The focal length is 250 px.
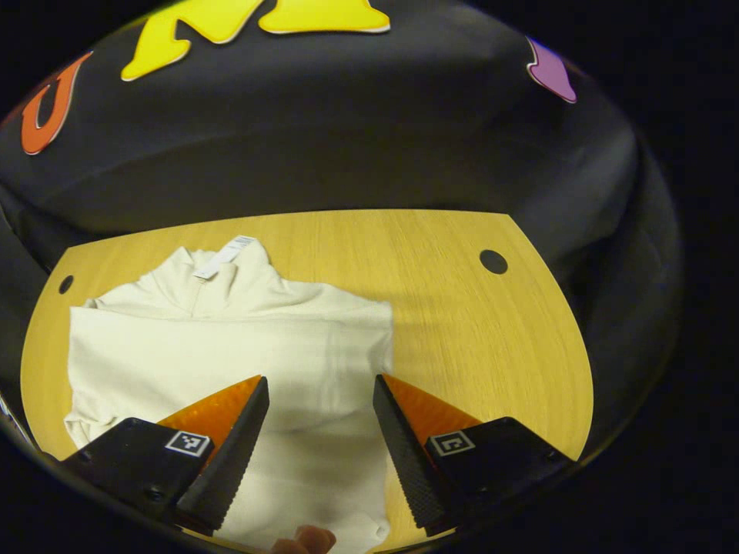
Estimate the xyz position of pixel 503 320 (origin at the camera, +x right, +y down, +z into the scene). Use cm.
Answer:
(18.7, 6.5, 30.0)

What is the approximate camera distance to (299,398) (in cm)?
21.0

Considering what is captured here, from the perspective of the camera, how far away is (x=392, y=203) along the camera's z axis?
0.381 m

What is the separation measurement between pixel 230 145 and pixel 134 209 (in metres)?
0.210

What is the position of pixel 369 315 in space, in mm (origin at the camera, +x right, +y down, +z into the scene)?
(0, 48, 270)

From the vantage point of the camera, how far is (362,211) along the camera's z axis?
38.6cm

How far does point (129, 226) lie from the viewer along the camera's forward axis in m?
0.262

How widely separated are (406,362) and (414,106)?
0.327 m

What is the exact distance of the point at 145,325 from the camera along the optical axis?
20.2cm

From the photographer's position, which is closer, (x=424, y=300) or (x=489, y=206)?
(x=424, y=300)

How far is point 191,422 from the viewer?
0.070 m

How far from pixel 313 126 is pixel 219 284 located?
0.248 meters

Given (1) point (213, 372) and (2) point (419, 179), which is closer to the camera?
(1) point (213, 372)

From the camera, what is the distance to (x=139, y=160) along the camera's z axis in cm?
17.4

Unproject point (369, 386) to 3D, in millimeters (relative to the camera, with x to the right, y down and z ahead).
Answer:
(3, 124, 225)

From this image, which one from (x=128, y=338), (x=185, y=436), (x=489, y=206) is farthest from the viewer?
(x=489, y=206)

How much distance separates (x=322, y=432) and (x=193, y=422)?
15.8cm

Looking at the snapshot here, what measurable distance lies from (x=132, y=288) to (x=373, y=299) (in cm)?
34.8

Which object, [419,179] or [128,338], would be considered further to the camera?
[419,179]

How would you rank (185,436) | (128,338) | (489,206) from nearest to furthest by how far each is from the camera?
(185,436) → (128,338) → (489,206)

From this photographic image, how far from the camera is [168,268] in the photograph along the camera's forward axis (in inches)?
10.41

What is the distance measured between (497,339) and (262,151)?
0.399 m

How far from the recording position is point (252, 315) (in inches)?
10.52
